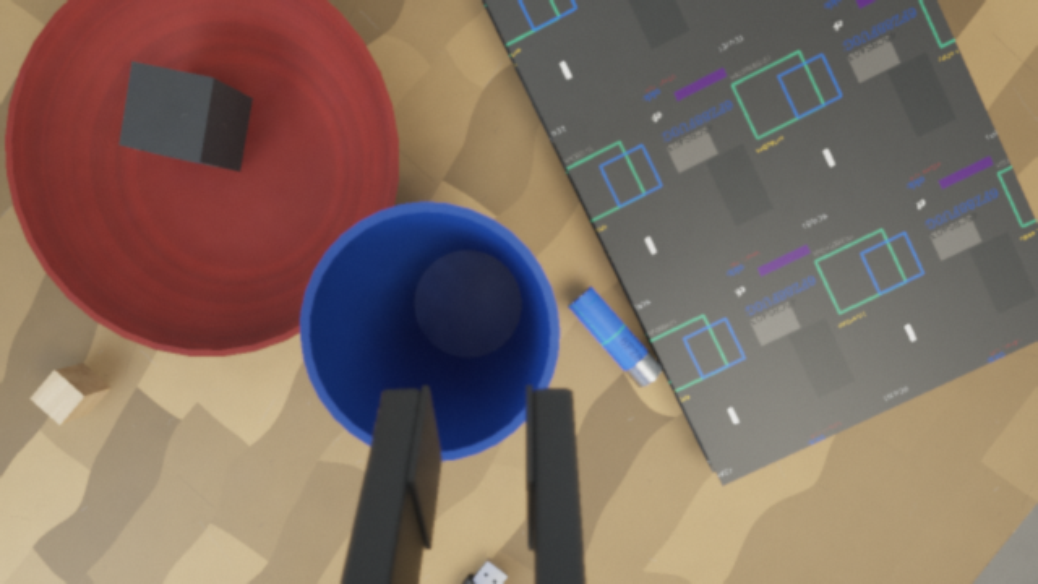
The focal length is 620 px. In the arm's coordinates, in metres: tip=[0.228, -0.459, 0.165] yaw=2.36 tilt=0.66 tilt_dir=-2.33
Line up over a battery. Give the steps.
Battery: at (615, 338)
Spot straight below the gripper: (517, 318)
Gap right in the picture ≈ 0.045 m
Gap up in the picture ≈ -0.008 m
Picture right, in the arm's axes = (cos(yaw), sin(yaw)) = (cos(2.36), sin(2.36)) = (-0.710, 0.704)
Picture up, in the arm's axes = (-sin(yaw), cos(yaw)) = (-0.704, -0.710)
Move = gap right × picture right + gap up × picture up = 0.045 × (-0.710, 0.704) + (-0.008) × (-0.704, -0.710) = (-0.026, 0.037) m
Target = tip + move = (0.228, -0.459) + (-0.026, 0.037) = (0.202, -0.422) m
Distance to move = √((-0.026)² + 0.037²) = 0.045 m
Lined up before moving (within 0.02 m)? 0.045 ≥ 0.02, so no
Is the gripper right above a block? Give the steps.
Block: at (185, 117)
Spot straight below the gripper: (517, 318)
Gap right in the picture ≈ -0.133 m
Gap up in the picture ≈ 0.086 m
Picture right, in the arm's axes = (cos(yaw), sin(yaw)) = (cos(2.36), sin(2.36)) = (-0.710, 0.704)
Picture up, in the arm's axes = (-sin(yaw), cos(yaw)) = (-0.704, -0.710)
Move = gap right × picture right + gap up × picture up = -0.133 × (-0.710, 0.704) + 0.086 × (-0.704, -0.710) = (0.034, -0.155) m
Target = tip + move = (0.228, -0.459) + (0.034, -0.155) = (0.262, -0.614) m
Distance to move = √(0.034² + (-0.155)²) = 0.159 m
Lined up (within 0.02 m)? 0.159 ≥ 0.02, so no
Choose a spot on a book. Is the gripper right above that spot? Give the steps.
Book: at (785, 201)
Spot straight below the gripper: (517, 318)
Gap right in the picture ≈ 0.117 m
Gap up in the picture ≈ 0.051 m
Picture right, in the arm's axes = (cos(yaw), sin(yaw)) = (cos(2.36), sin(2.36)) = (-0.710, 0.704)
Picture up, in the arm's axes = (-sin(yaw), cos(yaw)) = (-0.704, -0.710)
Move = gap right × picture right + gap up × picture up = 0.117 × (-0.710, 0.704) + 0.051 × (-0.704, -0.710) = (-0.119, 0.046) m
Target = tip + move = (0.228, -0.459) + (-0.119, 0.046) = (0.109, -0.413) m
Distance to move = √((-0.119)² + 0.046²) = 0.128 m
Lined up (within 0.02 m)? 0.128 ≥ 0.02, so no
